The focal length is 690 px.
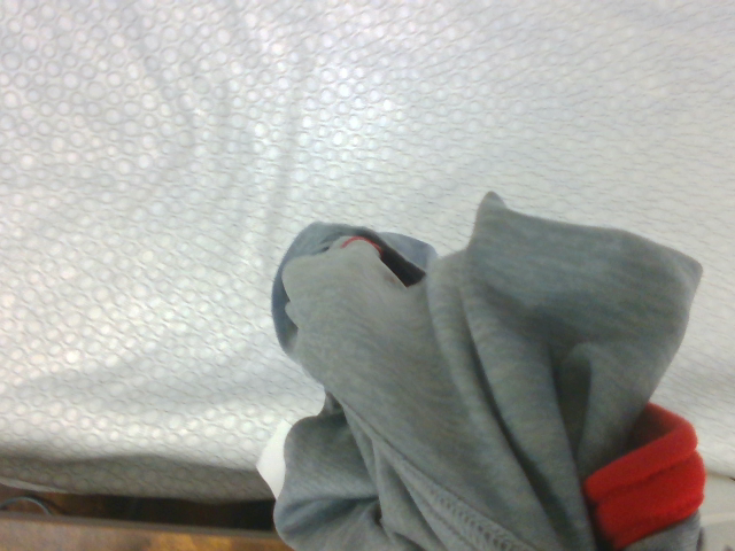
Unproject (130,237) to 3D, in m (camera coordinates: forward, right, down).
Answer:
(0.658, -0.224, -0.030)

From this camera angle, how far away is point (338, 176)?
0.67 m

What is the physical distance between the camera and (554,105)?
26.71 inches

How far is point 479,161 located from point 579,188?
0.10 meters

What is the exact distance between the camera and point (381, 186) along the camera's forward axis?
0.68 meters

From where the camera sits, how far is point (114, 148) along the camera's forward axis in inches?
25.59

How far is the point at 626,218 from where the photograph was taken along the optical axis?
69.9 cm

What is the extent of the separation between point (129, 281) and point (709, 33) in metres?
0.60

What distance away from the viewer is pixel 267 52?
0.65m

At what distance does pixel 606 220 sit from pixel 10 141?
1.873ft

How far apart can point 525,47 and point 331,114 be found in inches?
7.71

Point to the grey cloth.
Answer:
(482,390)

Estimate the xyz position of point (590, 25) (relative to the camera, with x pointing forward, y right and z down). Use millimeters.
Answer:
(670, 211, -232)

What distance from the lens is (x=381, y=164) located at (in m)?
0.67

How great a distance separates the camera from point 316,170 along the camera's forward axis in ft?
2.19
